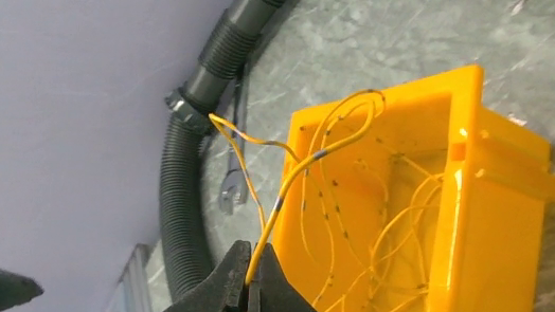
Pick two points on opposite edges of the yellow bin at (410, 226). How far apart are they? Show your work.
Physical size ≈ 11.9 cm
Edges: (308, 175), (542, 225)
Size in pixels = √((542 - 308)² + (225 - 175)²) = 239 px
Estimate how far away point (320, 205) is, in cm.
26.6
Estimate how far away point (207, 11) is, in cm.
51.6
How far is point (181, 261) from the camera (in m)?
0.46
